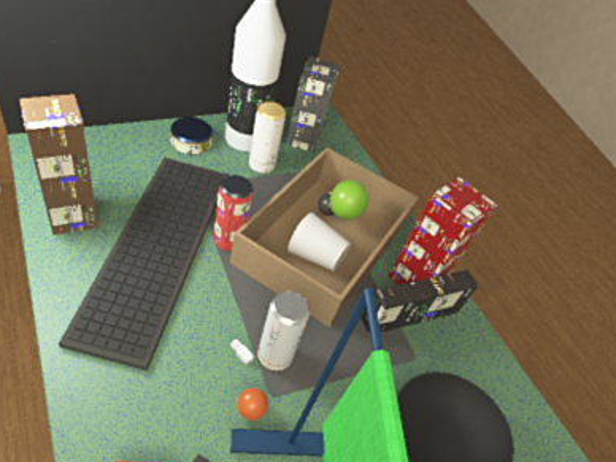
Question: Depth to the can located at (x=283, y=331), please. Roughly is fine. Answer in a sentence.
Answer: The camera depth at the can located at (x=283, y=331) is 0.67 m.

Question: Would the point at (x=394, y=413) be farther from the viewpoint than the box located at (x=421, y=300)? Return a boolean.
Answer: false

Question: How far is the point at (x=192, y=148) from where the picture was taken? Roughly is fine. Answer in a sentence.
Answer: The camera depth at the point at (x=192, y=148) is 1.02 m.

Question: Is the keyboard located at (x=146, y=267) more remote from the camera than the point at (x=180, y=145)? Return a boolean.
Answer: false

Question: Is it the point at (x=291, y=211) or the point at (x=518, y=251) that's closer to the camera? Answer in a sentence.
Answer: Of the point at (x=518, y=251) and the point at (x=291, y=211), the one nearer the lens is the point at (x=291, y=211).

